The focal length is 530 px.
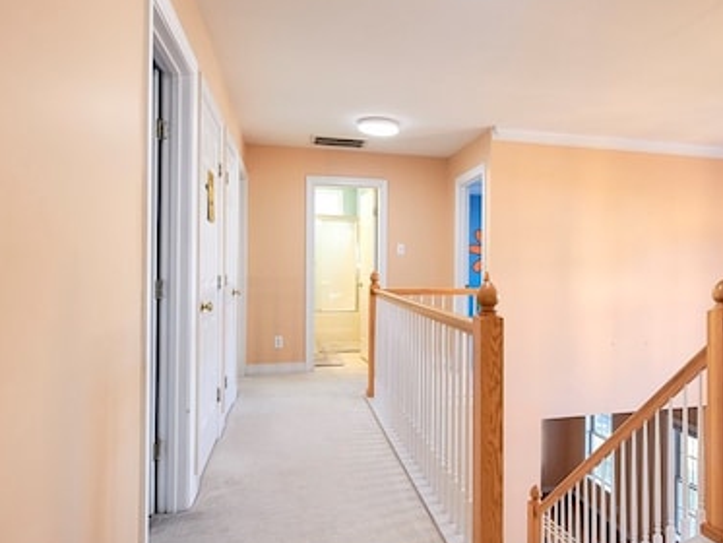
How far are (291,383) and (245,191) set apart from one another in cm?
193

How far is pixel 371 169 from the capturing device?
18.9 feet

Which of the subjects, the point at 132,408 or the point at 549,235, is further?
the point at 549,235

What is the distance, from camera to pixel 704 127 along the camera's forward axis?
4.01 metres

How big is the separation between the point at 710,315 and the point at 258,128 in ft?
13.4

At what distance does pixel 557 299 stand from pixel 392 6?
3109 mm

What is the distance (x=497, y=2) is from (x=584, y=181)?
109 inches

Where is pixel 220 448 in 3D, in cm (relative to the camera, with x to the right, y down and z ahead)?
(-78, 103, 330)

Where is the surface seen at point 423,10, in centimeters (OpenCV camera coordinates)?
(30, -121, 242)

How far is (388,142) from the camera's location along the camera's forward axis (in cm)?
523

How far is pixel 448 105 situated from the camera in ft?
12.8

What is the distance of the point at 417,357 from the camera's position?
2898mm

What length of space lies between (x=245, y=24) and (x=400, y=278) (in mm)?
3508

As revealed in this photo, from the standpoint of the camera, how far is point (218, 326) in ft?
11.4

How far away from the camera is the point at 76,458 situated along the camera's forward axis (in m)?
1.27

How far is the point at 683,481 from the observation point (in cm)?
214

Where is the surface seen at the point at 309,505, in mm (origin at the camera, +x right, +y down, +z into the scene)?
(-212, 1055, 2480)

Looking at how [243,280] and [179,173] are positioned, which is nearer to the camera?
[179,173]

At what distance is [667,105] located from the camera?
3550 millimetres

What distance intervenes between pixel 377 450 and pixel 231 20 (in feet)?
7.96

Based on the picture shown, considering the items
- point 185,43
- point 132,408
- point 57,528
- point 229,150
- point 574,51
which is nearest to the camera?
point 57,528

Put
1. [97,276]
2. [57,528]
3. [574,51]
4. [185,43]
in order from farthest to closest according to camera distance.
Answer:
[574,51], [185,43], [97,276], [57,528]

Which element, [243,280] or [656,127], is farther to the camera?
[243,280]
